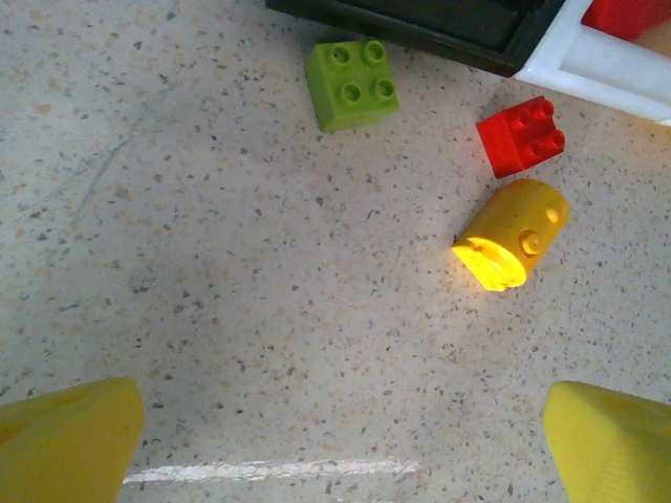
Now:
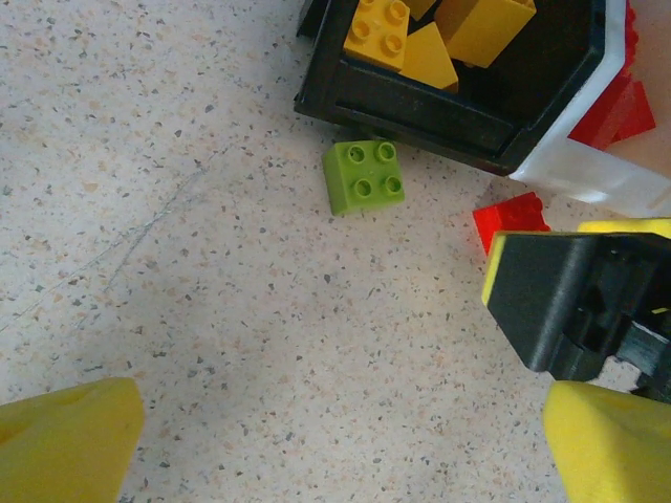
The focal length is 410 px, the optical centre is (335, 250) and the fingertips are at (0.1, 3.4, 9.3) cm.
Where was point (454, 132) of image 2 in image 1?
[450, 23]
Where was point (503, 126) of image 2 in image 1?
[506, 12]
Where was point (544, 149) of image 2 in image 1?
[554, 39]
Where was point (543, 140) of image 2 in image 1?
[552, 28]
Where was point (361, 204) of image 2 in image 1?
[351, 113]
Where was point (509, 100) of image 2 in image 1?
out of view
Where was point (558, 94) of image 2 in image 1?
out of view
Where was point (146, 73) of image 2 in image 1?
out of view
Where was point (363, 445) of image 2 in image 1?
[371, 377]
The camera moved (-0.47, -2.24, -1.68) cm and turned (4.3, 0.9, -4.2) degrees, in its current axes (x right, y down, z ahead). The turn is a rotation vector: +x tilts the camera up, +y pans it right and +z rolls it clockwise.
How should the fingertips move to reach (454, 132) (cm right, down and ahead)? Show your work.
Same point in image 1: (450, 23)
Lens distortion: small
With the camera's turn undone = (450, 23) rotated by (-4.3, -0.9, 4.2) degrees = (454, 71)
Disparity in y = 71 - 132 = -61 px
Pixels from centre = 71 - 250 = -179 px
Depth = (focal length × move down - pixels from centre × move ahead) / disparity = (410 × (-2.24) - (-179) × (-1.68)) / (-61) = (-918.4 - 300.72) / (-61) = -1219.12 / (-61) = 20.0 cm
Right of the camera = (x - centre x) × depth / focal length = (454 - 335) × 20.0 / 410 = 5.8 cm
Down from the camera = (y - centre y) × depth / focal length = (132 - 250) × 20.0 / 410 = -5.8 cm
Offset = (right, down, depth) - fingertips = (5.8, -5.8, 20.0) - (0.1, 3.4, 9.3) = (5.7, -9.2, 10.7) cm
Between the fingers? no
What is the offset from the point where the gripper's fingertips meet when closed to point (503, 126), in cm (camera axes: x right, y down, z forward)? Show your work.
Same point in image 1: (506, 12)
Lens distortion: small
With the camera's turn undone = (506, 12) rotated by (-4.3, -0.9, 4.2) degrees = (507, 65)
Disparity in y = 65 - 126 = -61 px
Pixels from centre = 65 - 250 = -185 px
Depth = (focal length × move down - pixels from centre × move ahead) / disparity = (410 × (-2.24) - (-185) × (-1.68)) / (-61) = (-918.4 - 310.8) / (-61) = -1229.2 / (-61) = 20.2 cm
Right of the camera ≈ 8.4 cm
Down from the camera ≈ -6.2 cm
Offset = (right, down, depth) - fingertips = (8.4, -6.2, 20.2) - (0.1, 3.4, 9.3) = (8.3, -9.6, 10.9) cm
Between the fingers? no
